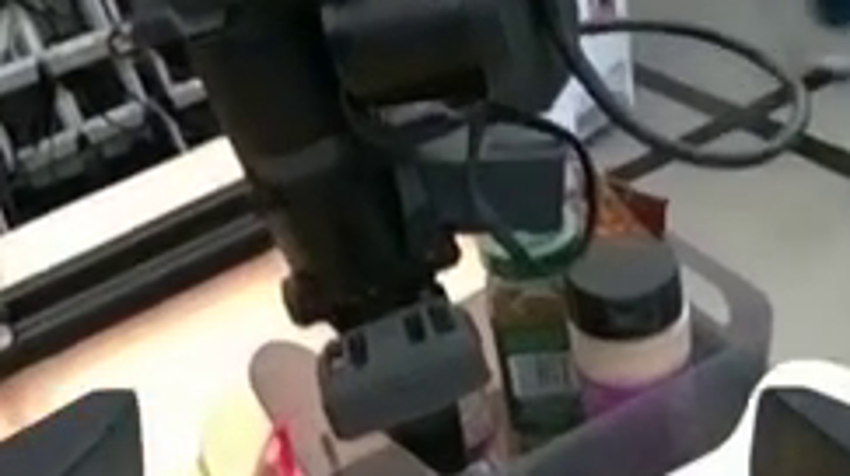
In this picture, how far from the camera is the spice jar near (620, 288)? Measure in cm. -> The depth of the spice jar near (620, 288) is 43.0cm.
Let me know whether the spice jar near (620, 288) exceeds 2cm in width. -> Yes
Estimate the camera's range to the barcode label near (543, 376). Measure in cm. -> Measured from the camera, the barcode label near (543, 376) is 49.5cm away.
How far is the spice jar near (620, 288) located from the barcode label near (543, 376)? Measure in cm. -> In the real scene, the spice jar near (620, 288) and the barcode label near (543, 376) are separated by 7.9cm, point to point.
